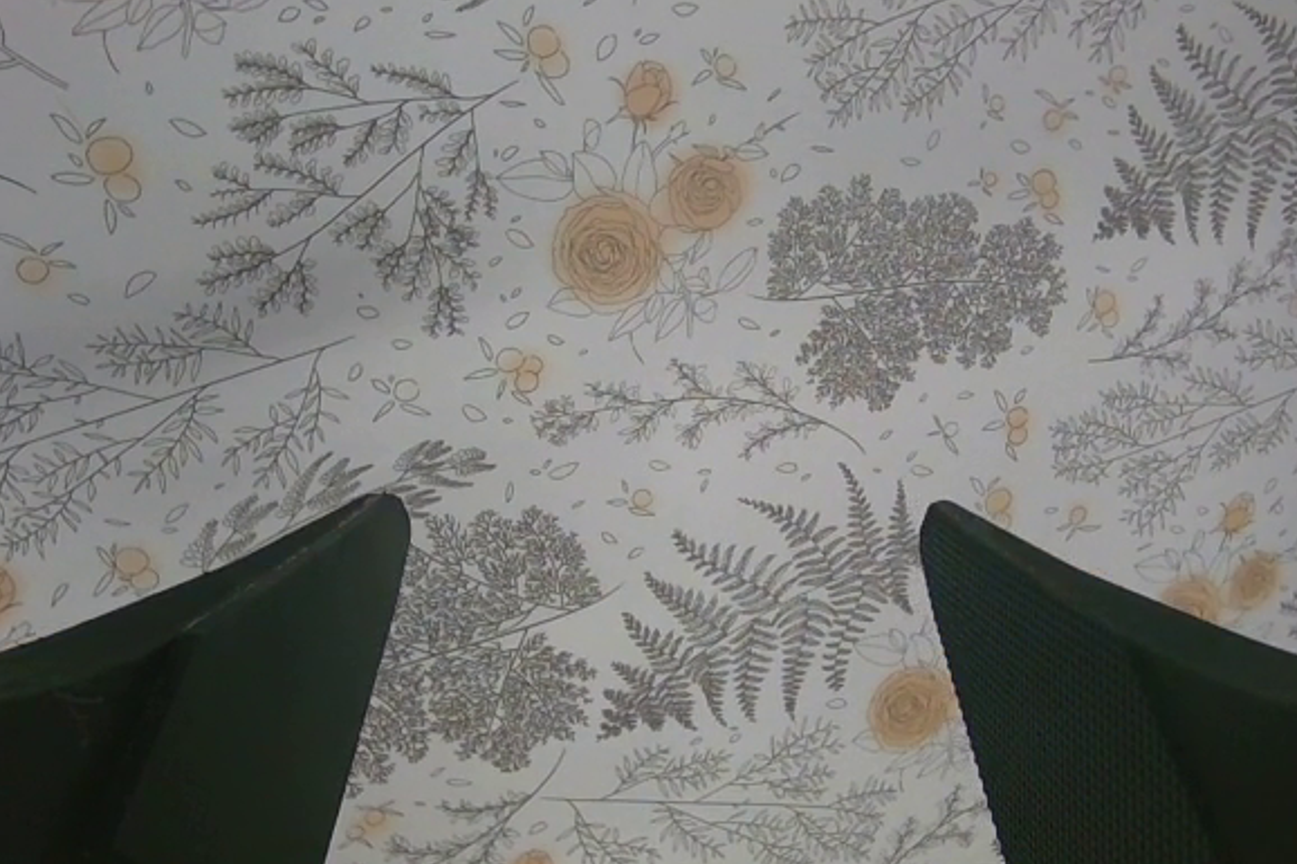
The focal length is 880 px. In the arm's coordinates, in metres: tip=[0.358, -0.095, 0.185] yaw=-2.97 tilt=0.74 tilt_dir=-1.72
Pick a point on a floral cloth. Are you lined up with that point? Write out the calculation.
Floral cloth: at (669, 223)
Going straight down, the gripper lands at: (526, 377)
Offset right in the image ~ 0.052 m
Offset up in the image ~ 0.054 m
Image right, in the arm's axes = (cos(yaw), sin(yaw)) = (cos(-2.97), sin(-2.97)) = (-0.985, -0.171)
Image up, in the arm's axes = (-sin(yaw), cos(yaw)) = (0.171, -0.985)
Move = offset right * image right + offset up * image up = 0.052 * (-0.985, -0.171) + 0.054 * (0.171, -0.985) = (-0.042, -0.062) m
Target = tip + move = (0.358, -0.095) + (-0.042, -0.062) = (0.316, -0.157) m
Distance to move = sqrt((-0.042)**2 + (-0.062)**2) = 0.075 m
Lined up (within 0.02 m)? 0.075 >= 0.02, so no
